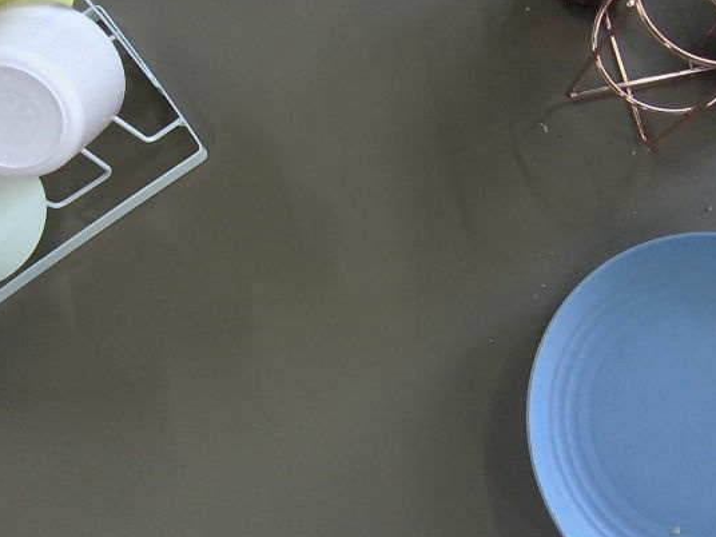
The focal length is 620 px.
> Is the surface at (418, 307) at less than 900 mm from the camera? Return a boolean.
True
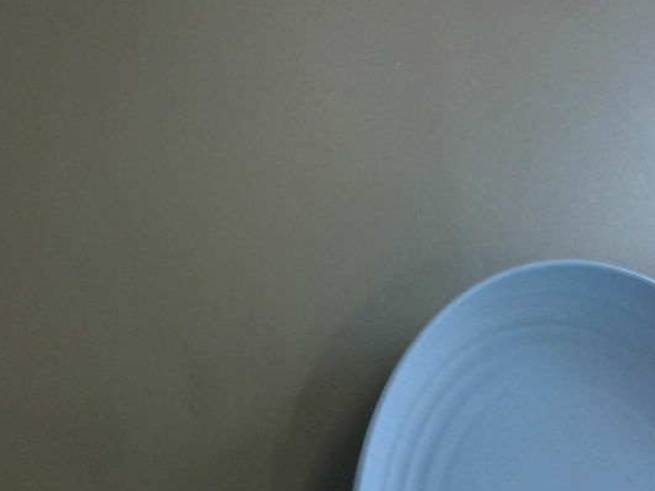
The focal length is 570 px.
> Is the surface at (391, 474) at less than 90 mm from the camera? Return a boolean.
False
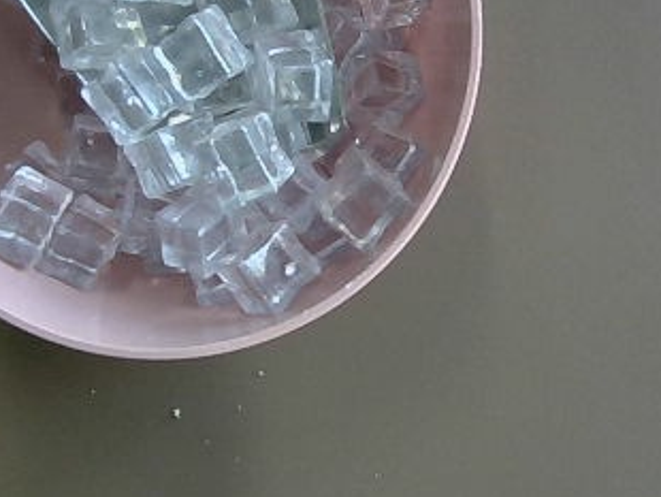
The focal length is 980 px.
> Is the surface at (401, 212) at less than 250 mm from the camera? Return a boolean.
False
